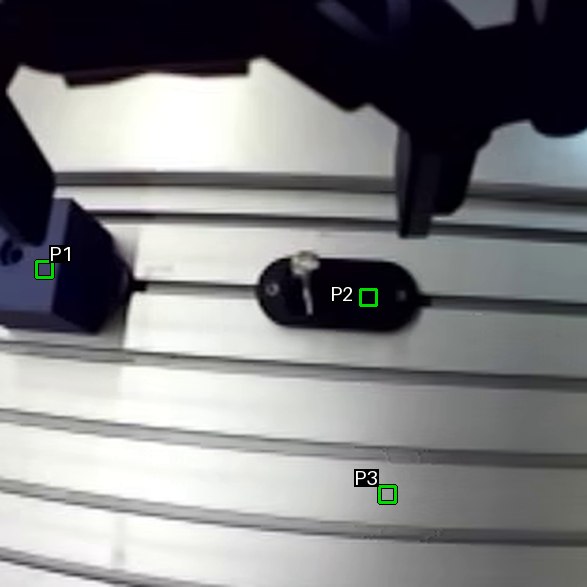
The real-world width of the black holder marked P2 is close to 5 cm.
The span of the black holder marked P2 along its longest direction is 11 cm.
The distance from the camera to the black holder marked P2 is 46 cm.
